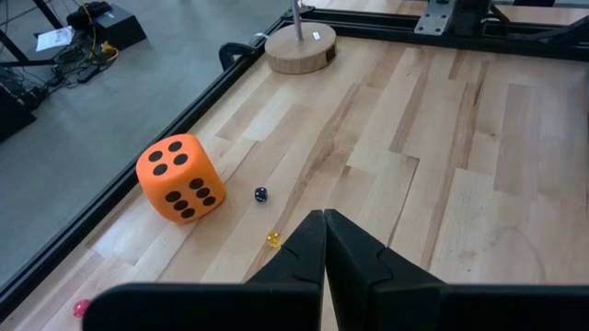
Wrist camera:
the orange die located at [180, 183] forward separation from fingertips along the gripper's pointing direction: 8 in
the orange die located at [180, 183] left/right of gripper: Left
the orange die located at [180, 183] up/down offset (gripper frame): 3 in down
